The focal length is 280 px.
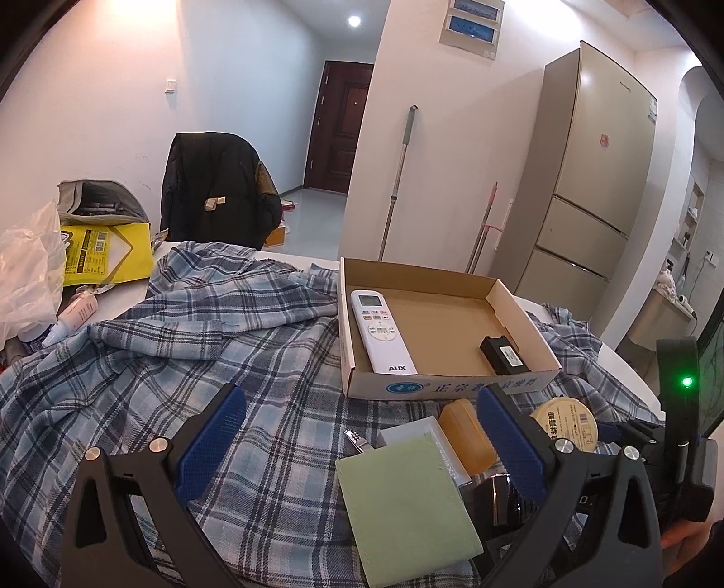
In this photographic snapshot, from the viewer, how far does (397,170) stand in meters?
1.416

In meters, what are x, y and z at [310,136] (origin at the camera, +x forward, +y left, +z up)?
(3.641, 0.777, 2.576)

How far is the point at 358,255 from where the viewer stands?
172.2cm

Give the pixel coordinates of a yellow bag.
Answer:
(104, 253)

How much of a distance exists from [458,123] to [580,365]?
4.709 feet

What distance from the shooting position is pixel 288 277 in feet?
1.154

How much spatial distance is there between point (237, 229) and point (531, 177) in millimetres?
1512

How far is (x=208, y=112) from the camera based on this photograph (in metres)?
1.515

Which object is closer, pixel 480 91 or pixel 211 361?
pixel 211 361

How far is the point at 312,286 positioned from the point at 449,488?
10.96 inches

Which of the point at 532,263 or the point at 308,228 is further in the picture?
the point at 308,228

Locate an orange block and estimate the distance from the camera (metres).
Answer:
(466,436), 0.174 metres

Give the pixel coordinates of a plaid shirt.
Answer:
(203, 361)

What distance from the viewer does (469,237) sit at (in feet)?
5.026

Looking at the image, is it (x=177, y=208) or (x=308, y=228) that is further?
(x=308, y=228)

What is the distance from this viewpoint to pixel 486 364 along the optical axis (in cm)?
29.4

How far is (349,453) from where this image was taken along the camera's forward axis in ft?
0.605

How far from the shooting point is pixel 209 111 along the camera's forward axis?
151.1cm

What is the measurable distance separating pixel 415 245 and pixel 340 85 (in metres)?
3.316

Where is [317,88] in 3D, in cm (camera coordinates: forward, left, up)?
(316.8, 65.4, 321.3)

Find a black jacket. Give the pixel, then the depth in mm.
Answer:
(216, 189), 1113 mm
